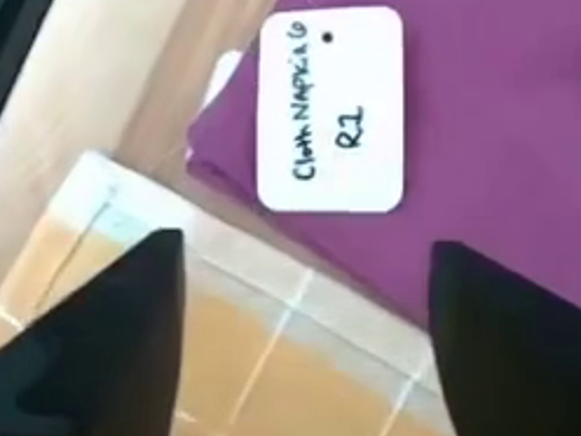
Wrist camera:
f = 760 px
How far back from the lens is the white tag (inches)? Roughly is fine.
Answer: 7 in
Does the white tag measure wider than 3 in across? Answer yes or no.
Answer: No
